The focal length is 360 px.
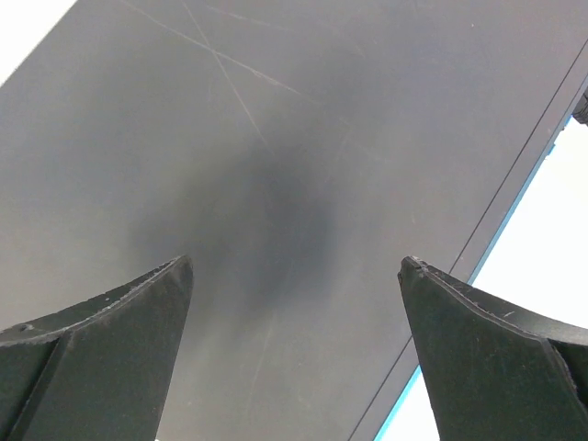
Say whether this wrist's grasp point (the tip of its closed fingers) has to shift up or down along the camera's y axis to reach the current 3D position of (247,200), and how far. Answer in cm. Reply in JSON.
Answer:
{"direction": "up", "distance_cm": 2.9}

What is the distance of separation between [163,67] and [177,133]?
3.5 cm

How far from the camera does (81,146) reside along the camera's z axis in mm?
180

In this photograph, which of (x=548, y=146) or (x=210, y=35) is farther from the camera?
(x=548, y=146)

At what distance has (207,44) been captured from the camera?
193 mm

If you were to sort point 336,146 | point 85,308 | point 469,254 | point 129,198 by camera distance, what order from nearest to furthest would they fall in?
point 85,308 < point 129,198 < point 336,146 < point 469,254

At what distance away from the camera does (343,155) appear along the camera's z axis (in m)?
0.214

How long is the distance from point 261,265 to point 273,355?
53mm

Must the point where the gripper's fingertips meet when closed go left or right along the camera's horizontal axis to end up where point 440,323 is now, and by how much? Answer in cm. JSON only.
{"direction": "right", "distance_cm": 4.5}

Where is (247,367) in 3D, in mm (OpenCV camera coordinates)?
(-29, 83, 204)

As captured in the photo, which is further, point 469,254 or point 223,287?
point 469,254

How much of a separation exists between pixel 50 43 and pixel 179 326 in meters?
0.154

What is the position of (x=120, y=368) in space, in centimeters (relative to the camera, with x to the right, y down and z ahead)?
(-4.5, 3.7, 9.0)

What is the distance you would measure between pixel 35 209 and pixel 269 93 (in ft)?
0.441

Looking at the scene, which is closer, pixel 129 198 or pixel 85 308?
pixel 85 308

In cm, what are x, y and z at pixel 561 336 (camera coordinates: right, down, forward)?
(5.0, 2.2, 6.7)

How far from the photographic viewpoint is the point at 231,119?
0.648 feet

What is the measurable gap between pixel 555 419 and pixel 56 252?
204mm

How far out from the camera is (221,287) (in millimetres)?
200

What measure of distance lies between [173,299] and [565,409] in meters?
0.112

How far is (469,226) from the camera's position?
0.777 feet

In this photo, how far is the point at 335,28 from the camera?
211 millimetres

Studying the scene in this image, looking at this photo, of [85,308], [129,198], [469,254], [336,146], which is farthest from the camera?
[469,254]

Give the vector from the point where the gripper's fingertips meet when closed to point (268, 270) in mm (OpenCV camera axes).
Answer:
(-16, 10, 56)

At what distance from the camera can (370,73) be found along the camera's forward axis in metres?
0.217

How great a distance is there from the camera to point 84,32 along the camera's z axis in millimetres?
178

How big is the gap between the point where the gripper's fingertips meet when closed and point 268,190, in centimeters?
6.7
